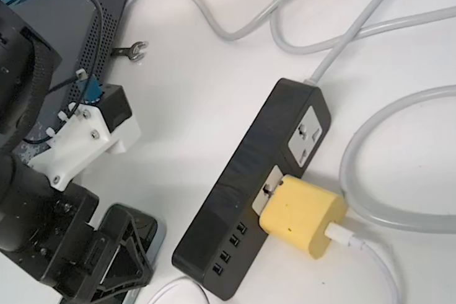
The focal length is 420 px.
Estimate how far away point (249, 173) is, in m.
0.294
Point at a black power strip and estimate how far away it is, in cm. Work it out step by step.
Location: (224, 237)
Endpoints: (198, 281), (315, 86)
Size in pixels = √((315 − 198)² + (281 − 86)²) = 227 px
True size ≈ 15.3 cm
Distance from the camera = focal length × true size ÷ size in pixels = 420 × 15.3 ÷ 227 = 28.3 cm
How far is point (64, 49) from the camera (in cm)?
51.1
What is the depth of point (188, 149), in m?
0.403
